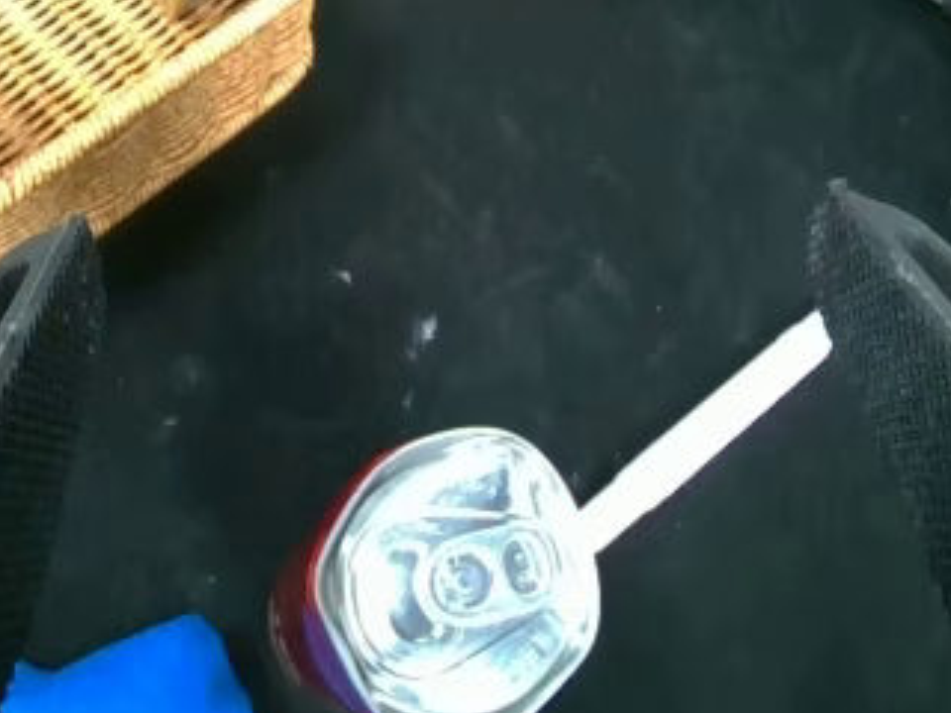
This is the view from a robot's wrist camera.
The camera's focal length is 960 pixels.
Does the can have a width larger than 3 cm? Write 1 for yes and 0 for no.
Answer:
1
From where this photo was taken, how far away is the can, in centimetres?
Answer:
17.0
